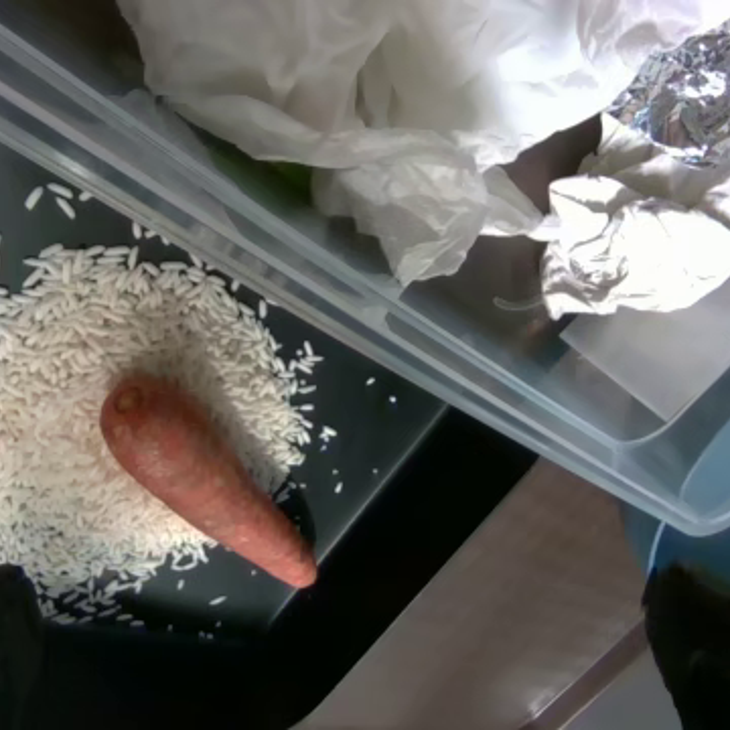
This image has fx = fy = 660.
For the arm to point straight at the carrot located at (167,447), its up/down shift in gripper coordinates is 28mm down.
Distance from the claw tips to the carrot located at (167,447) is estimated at 98mm.
